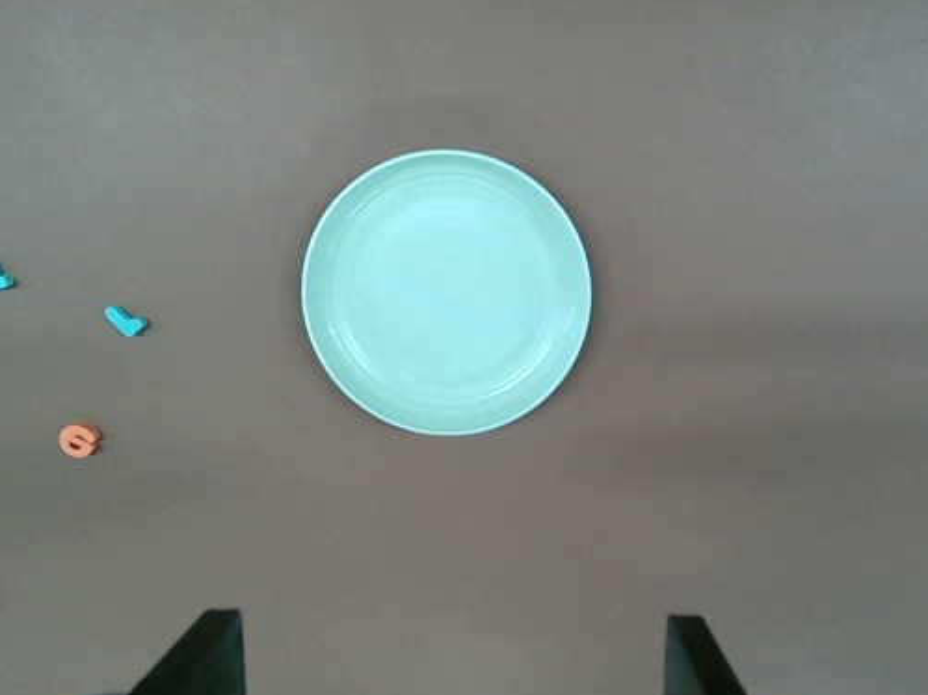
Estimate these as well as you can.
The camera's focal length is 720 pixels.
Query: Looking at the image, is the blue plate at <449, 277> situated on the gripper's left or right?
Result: Left
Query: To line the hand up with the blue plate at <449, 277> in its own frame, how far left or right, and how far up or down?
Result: Left 0.028m, up 0.083m
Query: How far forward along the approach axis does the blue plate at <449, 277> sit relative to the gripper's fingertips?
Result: 0.358m
